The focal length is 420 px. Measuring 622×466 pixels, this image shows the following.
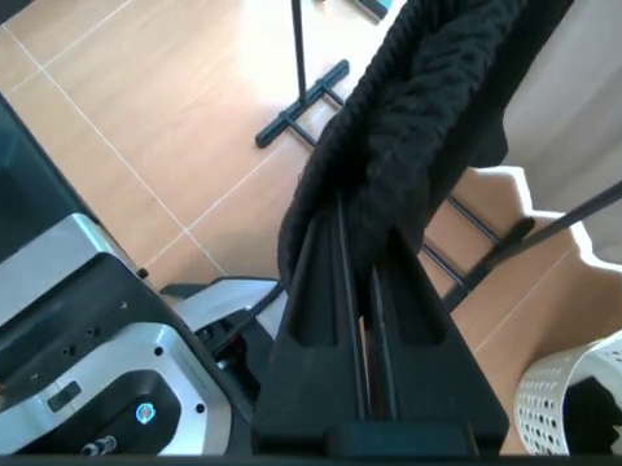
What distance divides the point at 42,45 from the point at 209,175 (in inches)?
33.12

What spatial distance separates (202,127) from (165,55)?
0.329 m

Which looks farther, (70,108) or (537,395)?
(70,108)

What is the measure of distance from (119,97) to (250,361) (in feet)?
3.459

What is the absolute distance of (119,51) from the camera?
59.94 inches

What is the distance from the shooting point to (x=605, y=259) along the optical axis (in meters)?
1.149

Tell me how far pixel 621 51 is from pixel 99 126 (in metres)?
1.469

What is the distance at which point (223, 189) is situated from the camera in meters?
1.365

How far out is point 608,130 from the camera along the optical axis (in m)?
0.859

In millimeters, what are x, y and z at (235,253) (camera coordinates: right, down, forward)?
(-231, 62, 1312)

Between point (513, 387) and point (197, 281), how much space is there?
96.1 centimetres

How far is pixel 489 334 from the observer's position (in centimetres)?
118.4

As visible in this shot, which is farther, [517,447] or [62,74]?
[62,74]

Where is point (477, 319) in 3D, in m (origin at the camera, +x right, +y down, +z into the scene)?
(0.482, 0.248, 1.198)

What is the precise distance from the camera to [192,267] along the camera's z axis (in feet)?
4.305

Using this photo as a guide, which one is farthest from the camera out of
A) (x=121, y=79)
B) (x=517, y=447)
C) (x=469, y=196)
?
(x=121, y=79)

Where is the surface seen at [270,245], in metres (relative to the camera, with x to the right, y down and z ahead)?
(-0.122, 0.037, 1.306)

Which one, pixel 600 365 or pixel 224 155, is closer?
pixel 600 365

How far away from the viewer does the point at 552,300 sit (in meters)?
1.190

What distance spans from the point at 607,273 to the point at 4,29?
2.227 metres

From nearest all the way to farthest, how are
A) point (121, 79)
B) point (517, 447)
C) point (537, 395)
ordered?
1. point (537, 395)
2. point (517, 447)
3. point (121, 79)

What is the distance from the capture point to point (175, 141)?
55.85 inches

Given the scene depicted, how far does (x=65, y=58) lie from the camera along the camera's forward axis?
153.2 centimetres
